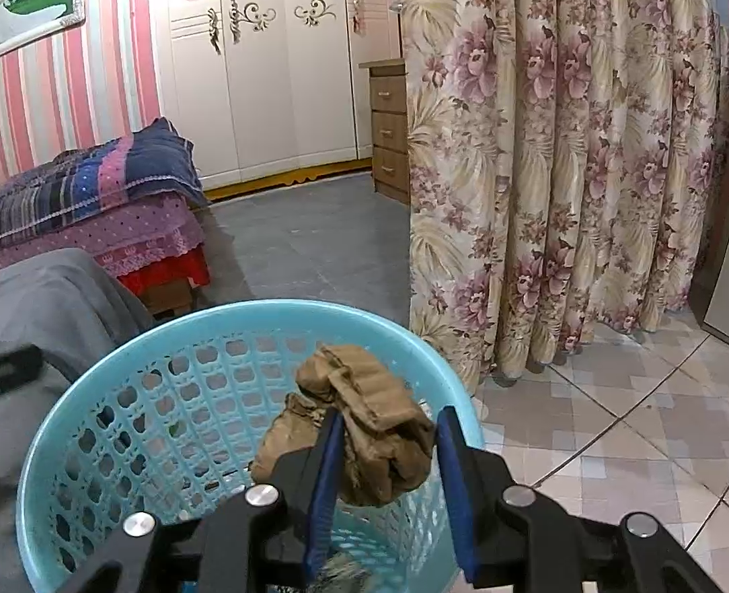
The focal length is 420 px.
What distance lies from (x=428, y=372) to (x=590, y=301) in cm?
73.7

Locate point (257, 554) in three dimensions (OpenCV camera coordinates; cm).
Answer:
(-2.0, 4.5, 6.1)

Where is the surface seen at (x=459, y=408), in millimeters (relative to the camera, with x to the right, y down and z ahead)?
(44, 52, 183)

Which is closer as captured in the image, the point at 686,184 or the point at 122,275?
the point at 686,184

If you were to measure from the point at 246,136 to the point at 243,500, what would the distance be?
2.570 m

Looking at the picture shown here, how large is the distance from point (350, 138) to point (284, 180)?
517mm

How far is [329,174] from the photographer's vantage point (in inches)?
105.18

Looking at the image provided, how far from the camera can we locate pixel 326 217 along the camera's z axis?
1971 millimetres

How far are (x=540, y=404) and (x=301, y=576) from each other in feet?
2.852

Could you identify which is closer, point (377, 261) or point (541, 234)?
point (541, 234)

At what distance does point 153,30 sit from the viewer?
2199mm

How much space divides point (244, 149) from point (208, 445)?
2.380 m

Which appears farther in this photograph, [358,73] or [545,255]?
[358,73]

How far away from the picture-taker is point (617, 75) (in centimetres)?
58.1

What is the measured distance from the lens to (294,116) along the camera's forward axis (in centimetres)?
240.1

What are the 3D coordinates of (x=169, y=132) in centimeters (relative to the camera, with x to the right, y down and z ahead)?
(-97.6, -81.8, 178.9)

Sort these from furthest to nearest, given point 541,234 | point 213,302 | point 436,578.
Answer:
point 213,302
point 541,234
point 436,578

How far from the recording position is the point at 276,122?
2.368m

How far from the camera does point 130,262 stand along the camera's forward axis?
1050mm

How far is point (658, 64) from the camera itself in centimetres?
58.8

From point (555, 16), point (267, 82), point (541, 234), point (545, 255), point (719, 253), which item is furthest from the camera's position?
point (267, 82)

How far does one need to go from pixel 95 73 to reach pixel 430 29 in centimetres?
283.3

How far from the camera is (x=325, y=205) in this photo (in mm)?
2131
